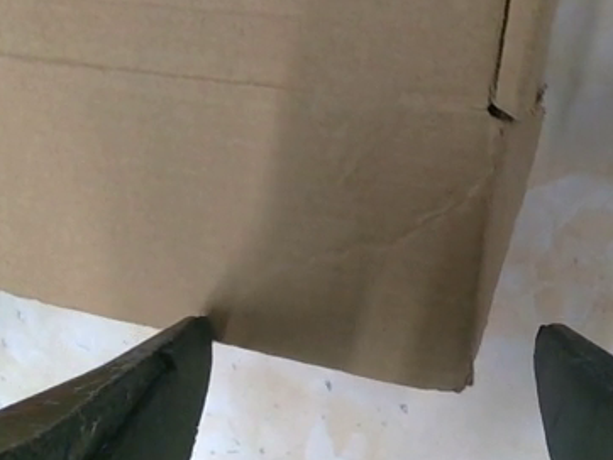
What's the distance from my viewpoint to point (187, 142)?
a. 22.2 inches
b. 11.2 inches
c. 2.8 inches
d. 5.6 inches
d
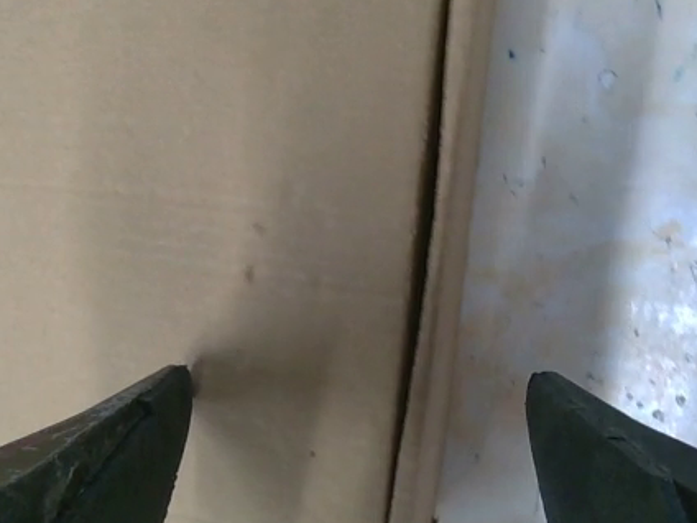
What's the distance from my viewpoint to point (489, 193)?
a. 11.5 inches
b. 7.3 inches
b
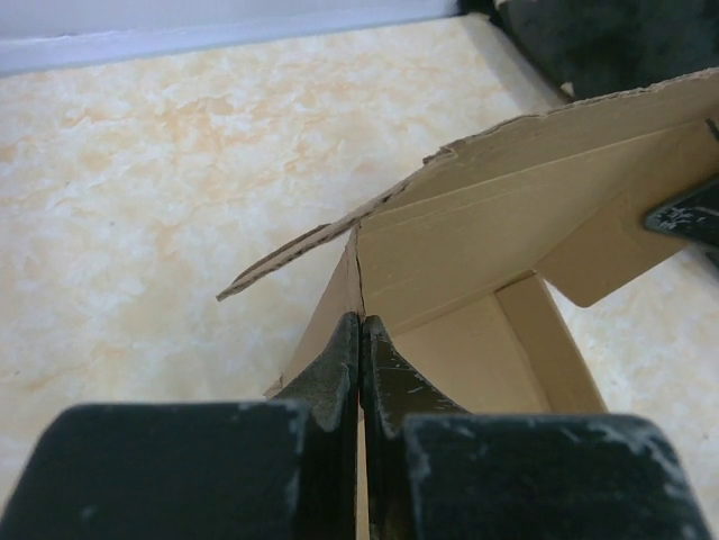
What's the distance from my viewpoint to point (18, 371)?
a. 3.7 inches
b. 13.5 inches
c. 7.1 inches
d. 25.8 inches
b
